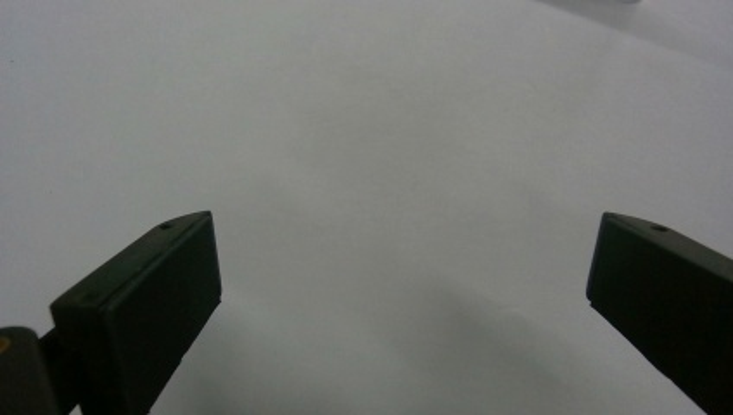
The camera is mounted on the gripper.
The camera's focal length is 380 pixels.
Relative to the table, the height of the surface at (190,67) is 0.0 inches.
